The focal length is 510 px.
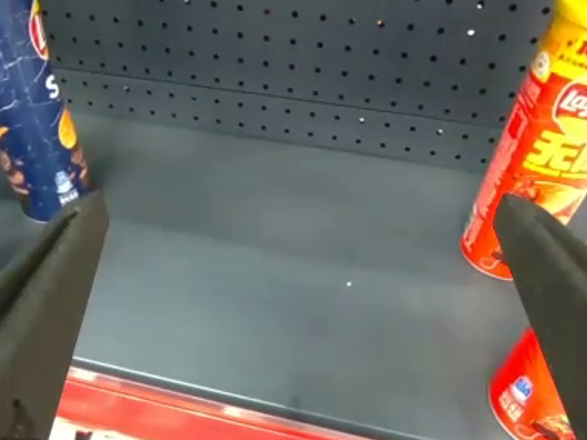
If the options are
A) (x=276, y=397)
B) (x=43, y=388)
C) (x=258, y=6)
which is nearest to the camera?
(x=43, y=388)

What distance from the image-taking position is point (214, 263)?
0.40 m

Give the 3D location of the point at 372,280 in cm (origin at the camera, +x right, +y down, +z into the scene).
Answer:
(6.1, 4.8, 39.9)

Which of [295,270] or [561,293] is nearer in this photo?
[561,293]

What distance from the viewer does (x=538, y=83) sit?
0.33 metres

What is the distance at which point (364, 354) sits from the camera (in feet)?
1.15

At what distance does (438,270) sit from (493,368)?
0.293 ft

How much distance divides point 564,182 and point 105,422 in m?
0.36

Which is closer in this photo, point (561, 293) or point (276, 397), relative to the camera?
point (561, 293)

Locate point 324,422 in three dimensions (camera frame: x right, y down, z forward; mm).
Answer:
(19, 128, 316)

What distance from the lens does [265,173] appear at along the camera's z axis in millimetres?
483

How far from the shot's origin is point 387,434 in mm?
313

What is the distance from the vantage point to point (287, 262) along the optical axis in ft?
1.33

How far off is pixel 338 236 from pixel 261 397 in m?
0.16

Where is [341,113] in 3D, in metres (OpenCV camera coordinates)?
(0.046, -0.105, 0.495)

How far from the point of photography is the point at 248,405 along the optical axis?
319 millimetres

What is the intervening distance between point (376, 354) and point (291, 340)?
0.196 ft

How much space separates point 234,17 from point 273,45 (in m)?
0.04

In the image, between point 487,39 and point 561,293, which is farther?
point 487,39

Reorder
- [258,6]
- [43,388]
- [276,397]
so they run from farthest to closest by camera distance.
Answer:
[258,6]
[276,397]
[43,388]

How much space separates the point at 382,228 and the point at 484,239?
8.3 cm

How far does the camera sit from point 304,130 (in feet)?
1.68

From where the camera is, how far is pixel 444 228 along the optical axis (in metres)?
0.45
